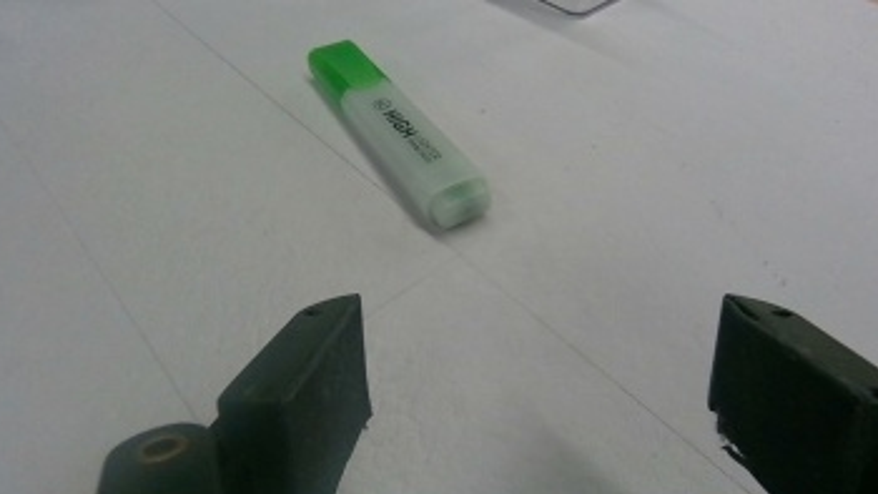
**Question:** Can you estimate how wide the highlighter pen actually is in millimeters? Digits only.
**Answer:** 24

